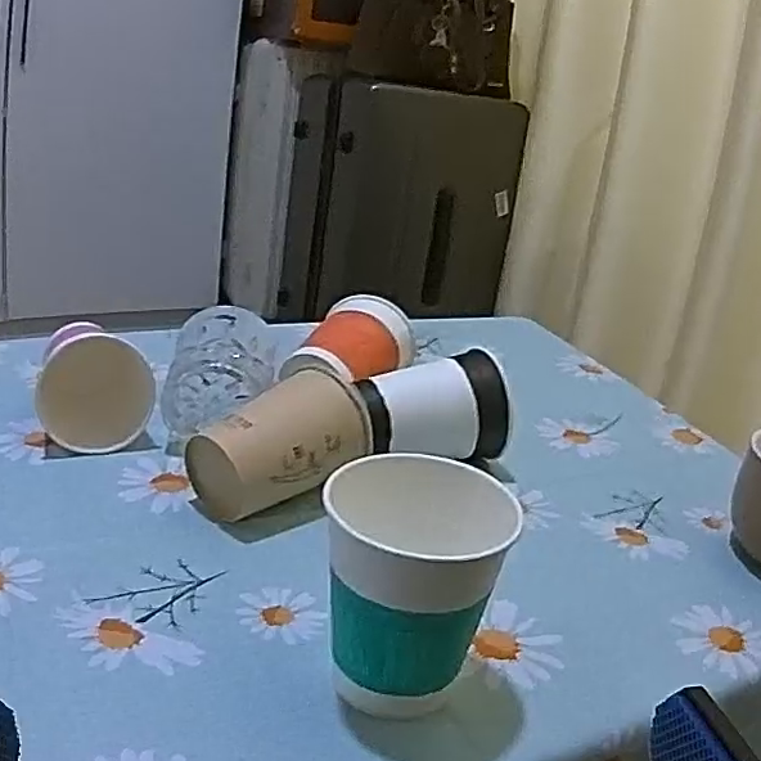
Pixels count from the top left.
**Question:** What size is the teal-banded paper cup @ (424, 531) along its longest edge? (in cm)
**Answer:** 10.4 cm.

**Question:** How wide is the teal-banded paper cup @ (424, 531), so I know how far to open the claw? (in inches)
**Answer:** 2.4 in.

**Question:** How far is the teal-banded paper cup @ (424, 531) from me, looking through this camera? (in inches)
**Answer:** 12.9 in.

